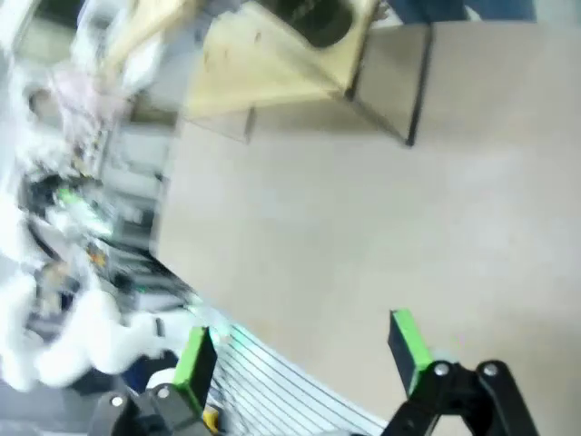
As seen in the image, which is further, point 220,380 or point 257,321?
point 220,380

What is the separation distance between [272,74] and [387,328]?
1.255 feet

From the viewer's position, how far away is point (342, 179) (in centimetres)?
56.9

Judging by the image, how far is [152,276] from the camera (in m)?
2.072

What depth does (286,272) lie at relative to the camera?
0.650 metres

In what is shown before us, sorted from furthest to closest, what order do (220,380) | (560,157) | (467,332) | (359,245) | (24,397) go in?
(24,397) > (220,380) > (359,245) > (467,332) > (560,157)

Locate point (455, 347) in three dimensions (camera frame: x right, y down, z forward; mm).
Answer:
(215, 150, 361)

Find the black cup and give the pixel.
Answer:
[318, 18]

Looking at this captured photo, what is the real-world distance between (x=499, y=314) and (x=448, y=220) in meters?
0.140

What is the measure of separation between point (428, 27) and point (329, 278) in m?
0.461

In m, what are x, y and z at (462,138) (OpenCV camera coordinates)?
(0.238, -0.120, 0.390)

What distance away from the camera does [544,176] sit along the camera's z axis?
29.4 centimetres

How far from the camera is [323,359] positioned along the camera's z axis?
53.4 cm

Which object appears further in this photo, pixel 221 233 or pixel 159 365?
pixel 159 365

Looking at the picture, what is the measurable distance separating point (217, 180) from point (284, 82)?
0.488m

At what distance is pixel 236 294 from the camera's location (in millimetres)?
742

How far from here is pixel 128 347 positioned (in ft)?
2.419

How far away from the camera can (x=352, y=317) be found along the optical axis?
50.8cm
